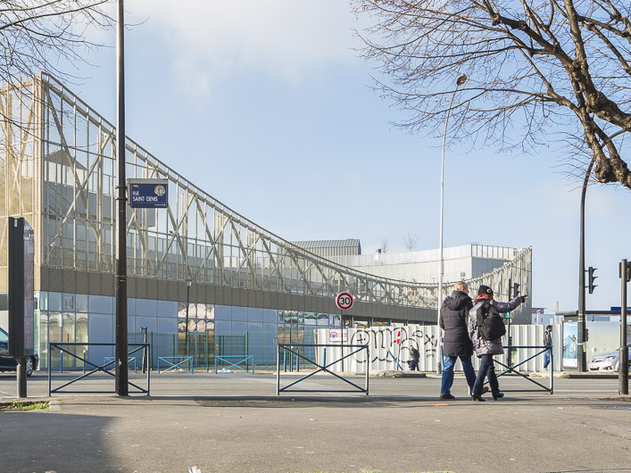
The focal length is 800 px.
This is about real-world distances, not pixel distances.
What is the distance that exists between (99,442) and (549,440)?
14.1 feet

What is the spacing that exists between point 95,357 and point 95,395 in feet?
48.3

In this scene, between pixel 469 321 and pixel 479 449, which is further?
pixel 469 321

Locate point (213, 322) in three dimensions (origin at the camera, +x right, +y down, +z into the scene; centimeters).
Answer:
(-638, 539, 4956)

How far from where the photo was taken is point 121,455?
22.0 ft

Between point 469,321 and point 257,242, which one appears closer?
point 469,321

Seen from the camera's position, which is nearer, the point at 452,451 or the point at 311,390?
the point at 452,451

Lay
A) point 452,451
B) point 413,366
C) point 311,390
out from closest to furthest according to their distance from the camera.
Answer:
point 452,451, point 311,390, point 413,366

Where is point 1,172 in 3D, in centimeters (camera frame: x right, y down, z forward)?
(-1553, -318, 3823)

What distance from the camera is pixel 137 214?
43.8 meters

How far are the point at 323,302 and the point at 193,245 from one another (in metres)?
17.4

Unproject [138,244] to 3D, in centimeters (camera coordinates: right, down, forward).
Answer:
(-993, 47, 4418)

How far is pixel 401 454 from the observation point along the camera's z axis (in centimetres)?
713

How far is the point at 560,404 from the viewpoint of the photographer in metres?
12.6

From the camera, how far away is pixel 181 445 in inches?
285

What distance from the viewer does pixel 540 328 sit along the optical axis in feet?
118

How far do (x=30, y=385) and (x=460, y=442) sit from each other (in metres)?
11.8

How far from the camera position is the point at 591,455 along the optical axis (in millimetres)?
7110

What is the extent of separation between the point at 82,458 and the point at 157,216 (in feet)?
133

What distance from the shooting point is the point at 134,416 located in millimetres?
9610

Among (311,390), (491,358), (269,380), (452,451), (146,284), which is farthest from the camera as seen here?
(146,284)

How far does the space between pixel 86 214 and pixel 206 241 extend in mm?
11945

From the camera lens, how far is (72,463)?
6313 millimetres
